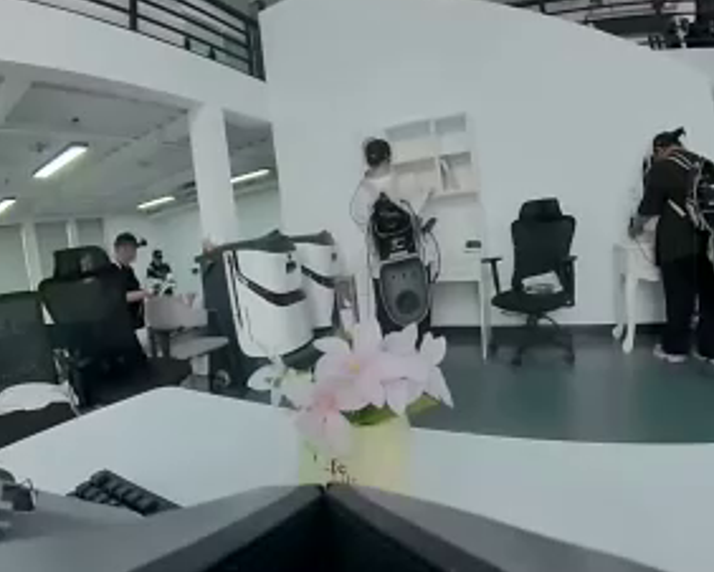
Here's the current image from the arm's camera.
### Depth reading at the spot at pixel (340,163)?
3.34 m.

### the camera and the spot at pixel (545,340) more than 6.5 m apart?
No.

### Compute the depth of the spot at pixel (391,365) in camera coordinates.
0.29 m.

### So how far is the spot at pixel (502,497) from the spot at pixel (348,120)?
3.38 m.

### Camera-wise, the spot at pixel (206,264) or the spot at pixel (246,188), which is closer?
The spot at pixel (206,264).

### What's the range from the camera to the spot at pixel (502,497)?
0.32 m.

